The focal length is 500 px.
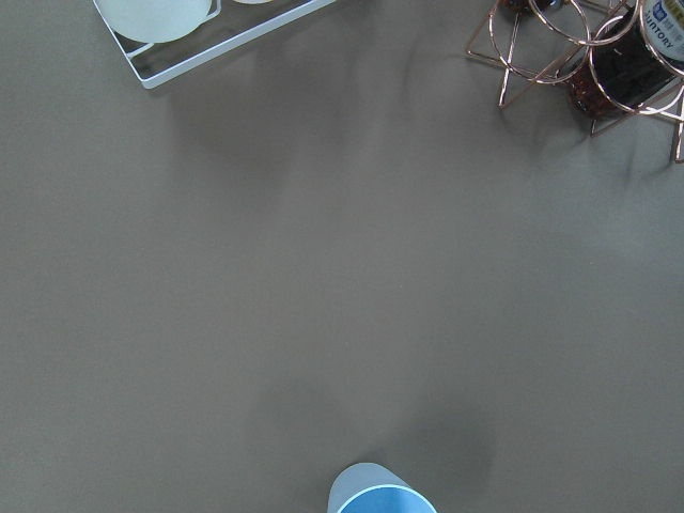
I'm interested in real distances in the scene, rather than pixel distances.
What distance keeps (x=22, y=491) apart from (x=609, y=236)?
0.519 m

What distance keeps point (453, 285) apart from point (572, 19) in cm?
27.7

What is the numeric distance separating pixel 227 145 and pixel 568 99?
1.015 feet

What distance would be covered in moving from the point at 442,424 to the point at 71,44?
1.426 feet

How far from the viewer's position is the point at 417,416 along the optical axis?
0.407 metres

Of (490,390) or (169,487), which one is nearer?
(169,487)

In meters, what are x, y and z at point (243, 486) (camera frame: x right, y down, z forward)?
(-0.077, 0.176, 0.384)

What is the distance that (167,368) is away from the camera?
1.268ft

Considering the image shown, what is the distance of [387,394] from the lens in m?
0.405

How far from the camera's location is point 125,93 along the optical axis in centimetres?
40.5

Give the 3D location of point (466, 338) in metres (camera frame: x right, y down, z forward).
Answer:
(0.104, 0.066, 0.419)

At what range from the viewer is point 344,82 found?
429mm

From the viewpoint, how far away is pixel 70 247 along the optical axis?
38.7cm

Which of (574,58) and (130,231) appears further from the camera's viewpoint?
(574,58)

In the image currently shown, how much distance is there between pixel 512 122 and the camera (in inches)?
17.53

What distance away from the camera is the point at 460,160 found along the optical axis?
0.435 meters

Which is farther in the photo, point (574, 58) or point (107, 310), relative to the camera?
point (574, 58)

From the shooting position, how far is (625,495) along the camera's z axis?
0.421 meters

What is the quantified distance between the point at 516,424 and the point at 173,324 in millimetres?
293

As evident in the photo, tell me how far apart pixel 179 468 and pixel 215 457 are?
2.8 cm

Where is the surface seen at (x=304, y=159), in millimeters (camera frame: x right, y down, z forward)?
(-32, -84, 418)
